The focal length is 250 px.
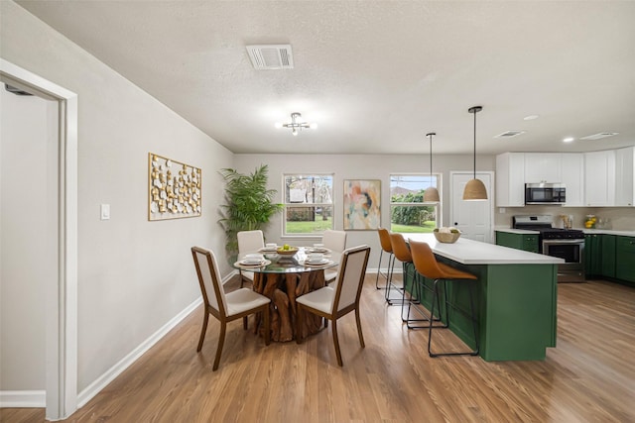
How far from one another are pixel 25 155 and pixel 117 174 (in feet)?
1.60

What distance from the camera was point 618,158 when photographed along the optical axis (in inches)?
178

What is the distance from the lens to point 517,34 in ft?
5.02

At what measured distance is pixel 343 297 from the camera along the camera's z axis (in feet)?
7.20

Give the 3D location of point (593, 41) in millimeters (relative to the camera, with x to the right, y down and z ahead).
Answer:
(1750, -1081, 1597)

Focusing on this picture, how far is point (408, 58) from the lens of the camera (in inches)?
70.4

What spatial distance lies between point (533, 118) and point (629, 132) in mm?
1893

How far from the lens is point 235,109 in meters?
2.72

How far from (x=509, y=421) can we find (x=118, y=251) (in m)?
2.97

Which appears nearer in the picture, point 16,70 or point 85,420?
point 16,70

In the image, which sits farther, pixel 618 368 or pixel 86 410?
pixel 618 368

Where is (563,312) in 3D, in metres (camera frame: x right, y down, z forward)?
(3.05, 1.26, 3.13)

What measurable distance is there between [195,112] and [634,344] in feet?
16.3

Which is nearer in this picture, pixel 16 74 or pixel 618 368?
pixel 16 74

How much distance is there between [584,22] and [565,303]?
357 cm

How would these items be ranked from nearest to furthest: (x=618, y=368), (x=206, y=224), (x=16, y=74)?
(x=16, y=74), (x=618, y=368), (x=206, y=224)

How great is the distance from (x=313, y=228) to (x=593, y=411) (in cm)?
404

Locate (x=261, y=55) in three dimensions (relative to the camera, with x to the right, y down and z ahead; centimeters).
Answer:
(-39, -107, 173)

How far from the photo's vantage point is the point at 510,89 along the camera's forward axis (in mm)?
2254

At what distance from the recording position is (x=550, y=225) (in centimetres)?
493

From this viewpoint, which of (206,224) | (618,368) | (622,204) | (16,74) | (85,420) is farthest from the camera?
(622,204)

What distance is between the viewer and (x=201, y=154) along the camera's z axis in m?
3.50

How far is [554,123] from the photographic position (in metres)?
3.16
